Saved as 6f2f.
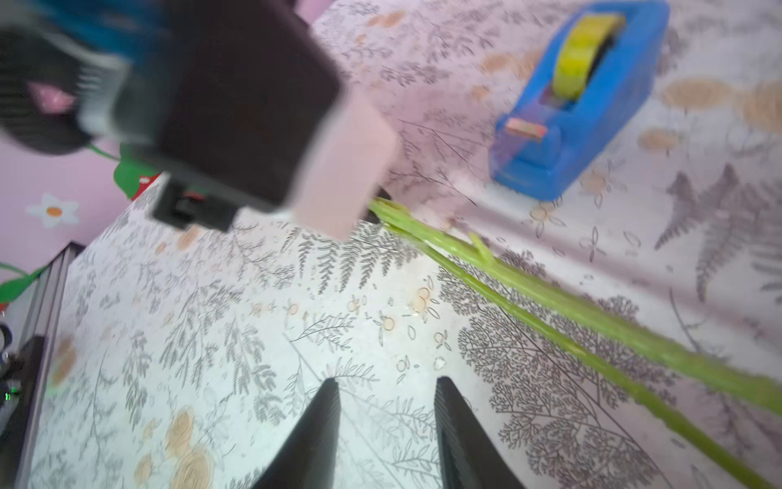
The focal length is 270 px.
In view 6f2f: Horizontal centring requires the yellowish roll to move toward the left.
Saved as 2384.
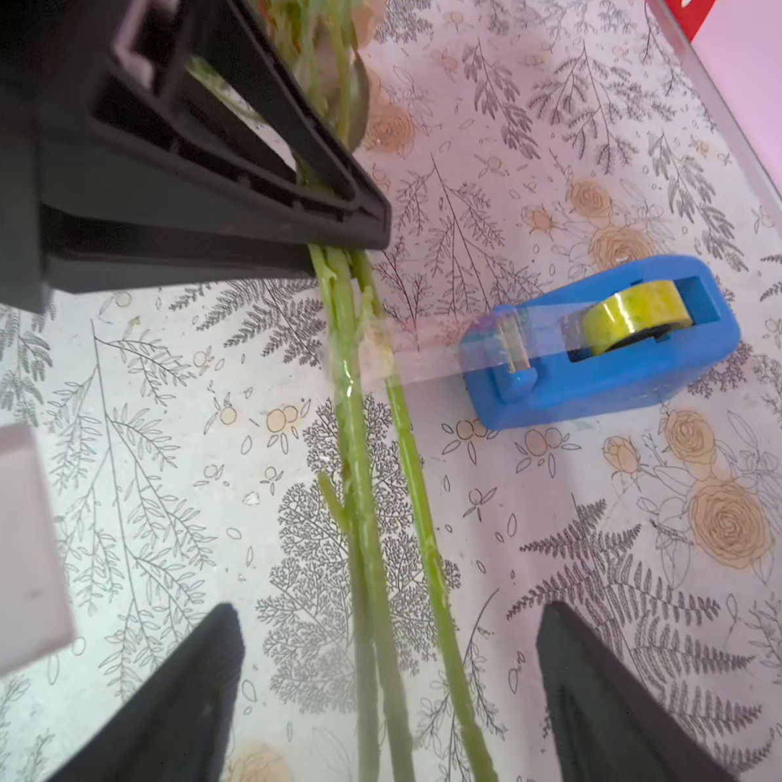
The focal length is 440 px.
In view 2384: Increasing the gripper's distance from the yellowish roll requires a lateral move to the left.
